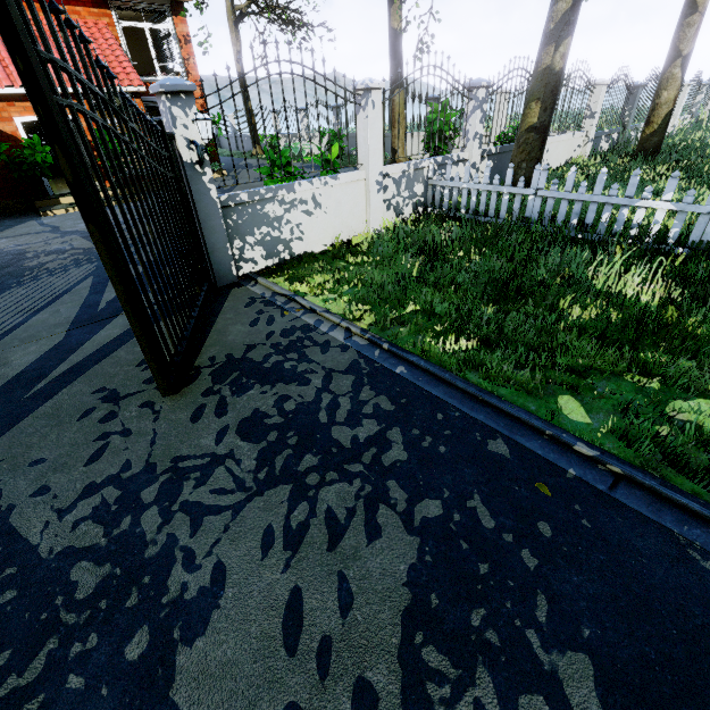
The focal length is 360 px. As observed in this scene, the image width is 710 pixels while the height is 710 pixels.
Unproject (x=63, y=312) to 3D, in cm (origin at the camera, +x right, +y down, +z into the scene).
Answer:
(-414, -59, 513)

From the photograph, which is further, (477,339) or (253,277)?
(253,277)

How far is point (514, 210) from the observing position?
655 centimetres

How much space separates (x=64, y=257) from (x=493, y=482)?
893 centimetres

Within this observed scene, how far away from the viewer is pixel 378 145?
6.67 metres

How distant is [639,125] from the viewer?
1465 centimetres

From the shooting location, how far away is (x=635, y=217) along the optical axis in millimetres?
5498

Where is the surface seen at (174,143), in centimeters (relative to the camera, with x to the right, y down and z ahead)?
(-234, -274, 470)

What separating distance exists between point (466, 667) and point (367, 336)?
2.98 meters

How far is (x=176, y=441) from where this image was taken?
2950 millimetres

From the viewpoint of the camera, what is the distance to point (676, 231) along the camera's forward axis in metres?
5.21

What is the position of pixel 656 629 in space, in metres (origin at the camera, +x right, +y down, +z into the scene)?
(1.45, 1.33, 1.76)

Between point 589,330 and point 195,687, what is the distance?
4.33 metres

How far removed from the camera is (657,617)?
1.80 meters

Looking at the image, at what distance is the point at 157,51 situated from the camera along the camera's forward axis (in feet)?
57.2

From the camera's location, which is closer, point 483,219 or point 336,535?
point 336,535

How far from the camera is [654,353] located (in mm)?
3603

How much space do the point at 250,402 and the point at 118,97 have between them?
2.94 meters

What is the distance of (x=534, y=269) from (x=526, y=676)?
4.60 m

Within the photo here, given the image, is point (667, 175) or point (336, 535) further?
point (667, 175)

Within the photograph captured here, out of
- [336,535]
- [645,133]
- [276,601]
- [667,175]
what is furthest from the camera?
[645,133]

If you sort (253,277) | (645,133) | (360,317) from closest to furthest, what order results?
1. (360,317)
2. (253,277)
3. (645,133)

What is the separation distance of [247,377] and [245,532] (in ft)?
5.49
